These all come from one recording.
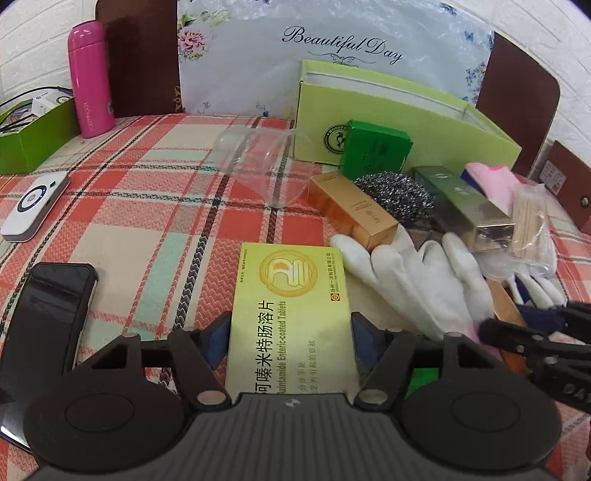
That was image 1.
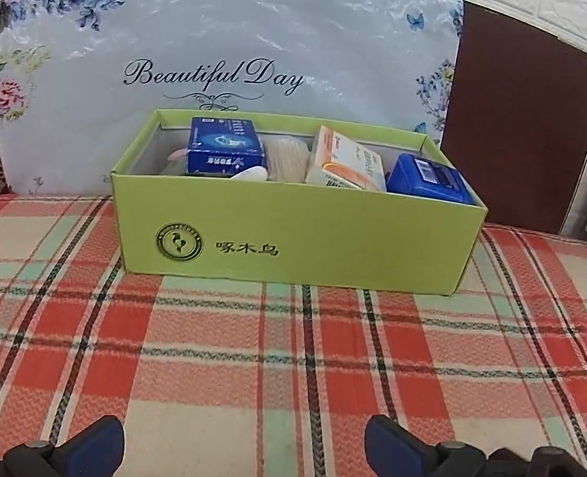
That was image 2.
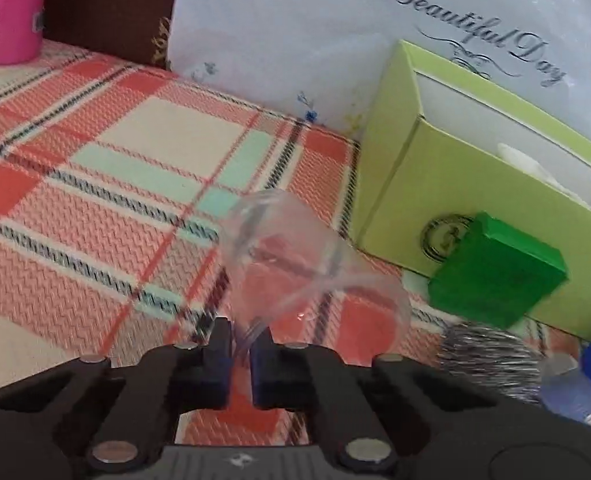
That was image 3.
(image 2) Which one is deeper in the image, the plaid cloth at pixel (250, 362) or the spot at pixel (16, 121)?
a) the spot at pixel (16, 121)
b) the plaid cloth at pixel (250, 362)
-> a)
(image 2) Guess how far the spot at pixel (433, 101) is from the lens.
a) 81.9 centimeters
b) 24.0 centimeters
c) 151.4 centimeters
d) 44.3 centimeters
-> d)
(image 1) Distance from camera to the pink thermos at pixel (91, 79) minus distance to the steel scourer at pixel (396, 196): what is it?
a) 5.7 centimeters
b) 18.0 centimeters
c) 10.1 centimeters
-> a)
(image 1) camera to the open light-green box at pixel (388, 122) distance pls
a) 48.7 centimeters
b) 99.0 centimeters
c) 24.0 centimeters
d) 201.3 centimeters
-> c)
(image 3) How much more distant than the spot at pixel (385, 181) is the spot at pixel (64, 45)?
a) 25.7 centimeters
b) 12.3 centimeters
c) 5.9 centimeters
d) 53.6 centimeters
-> b)
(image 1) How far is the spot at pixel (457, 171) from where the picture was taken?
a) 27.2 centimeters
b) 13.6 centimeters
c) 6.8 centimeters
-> a)
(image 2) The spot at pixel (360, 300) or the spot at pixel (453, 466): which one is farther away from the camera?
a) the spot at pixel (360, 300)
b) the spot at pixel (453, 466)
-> a)
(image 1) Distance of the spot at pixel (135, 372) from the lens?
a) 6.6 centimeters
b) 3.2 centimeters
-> a)
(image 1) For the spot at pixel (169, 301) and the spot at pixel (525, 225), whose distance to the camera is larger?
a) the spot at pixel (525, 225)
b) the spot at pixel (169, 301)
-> a)
